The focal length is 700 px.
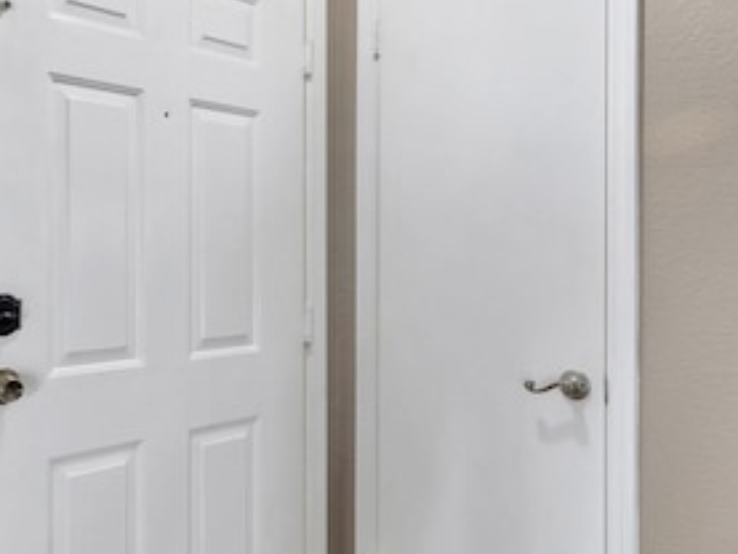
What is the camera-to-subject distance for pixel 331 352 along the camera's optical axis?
6.54ft

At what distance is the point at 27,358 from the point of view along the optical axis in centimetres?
133

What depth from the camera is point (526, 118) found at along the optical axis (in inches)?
64.2

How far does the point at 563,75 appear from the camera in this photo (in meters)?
1.57

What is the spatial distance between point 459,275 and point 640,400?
1.58ft

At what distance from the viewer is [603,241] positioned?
1.53 m

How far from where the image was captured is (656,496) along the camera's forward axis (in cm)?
148

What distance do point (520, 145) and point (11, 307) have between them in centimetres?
114

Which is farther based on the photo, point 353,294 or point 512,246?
point 353,294

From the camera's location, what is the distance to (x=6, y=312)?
128cm

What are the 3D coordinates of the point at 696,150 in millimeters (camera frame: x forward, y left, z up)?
(1418, -600, 240)

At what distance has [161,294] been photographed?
61.6 inches

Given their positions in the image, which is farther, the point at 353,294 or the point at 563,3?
the point at 353,294

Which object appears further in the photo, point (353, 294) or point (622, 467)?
point (353, 294)

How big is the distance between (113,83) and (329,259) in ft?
2.54

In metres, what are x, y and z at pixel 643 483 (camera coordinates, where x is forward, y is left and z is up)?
(1.50, -0.53, -0.41)

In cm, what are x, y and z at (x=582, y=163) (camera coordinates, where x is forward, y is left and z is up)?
(156, -43, 24)

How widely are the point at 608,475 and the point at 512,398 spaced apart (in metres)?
0.25

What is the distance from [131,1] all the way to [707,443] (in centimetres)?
147

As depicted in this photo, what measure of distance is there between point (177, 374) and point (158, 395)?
0.22 ft

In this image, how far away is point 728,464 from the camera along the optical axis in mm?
1392
